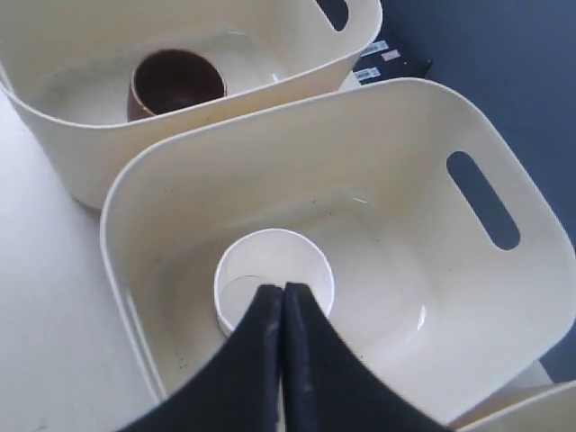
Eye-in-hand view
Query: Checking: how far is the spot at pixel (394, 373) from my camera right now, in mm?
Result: 335 mm
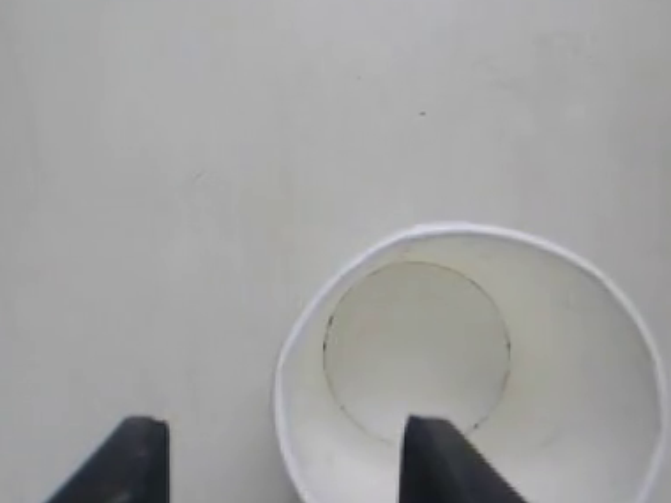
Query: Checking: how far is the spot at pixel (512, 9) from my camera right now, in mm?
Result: 252 mm
